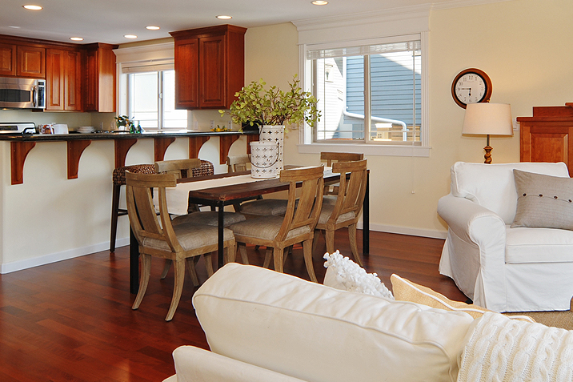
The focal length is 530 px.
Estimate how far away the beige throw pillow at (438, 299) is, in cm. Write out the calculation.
Edges: (390, 279), (481, 315)
True size ≈ 22.3 cm
Apparent size = √((481 − 390)² + (315 − 279)²) = 98 px
Distance from the camera = focal length × true size ÷ apparent size = 530 × 22.3 ÷ 98 = 120.6 cm
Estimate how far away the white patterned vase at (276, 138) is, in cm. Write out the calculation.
Edges: (280, 125), (279, 171)
True size ≈ 36.5 cm
Apparent size = √((280 − 279)² + (171 − 125)²) = 46 px
Distance from the camera = focal length × true size ÷ apparent size = 530 × 36.5 ÷ 46 = 420.5 cm
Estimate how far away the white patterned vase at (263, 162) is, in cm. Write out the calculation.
Edges: (264, 141), (264, 178)
True size ≈ 28.5 cm
Apparent size = 178 − 141 = 37 px
Distance from the camera = focal length × true size ÷ apparent size = 530 × 28.5 ÷ 37 = 408.2 cm
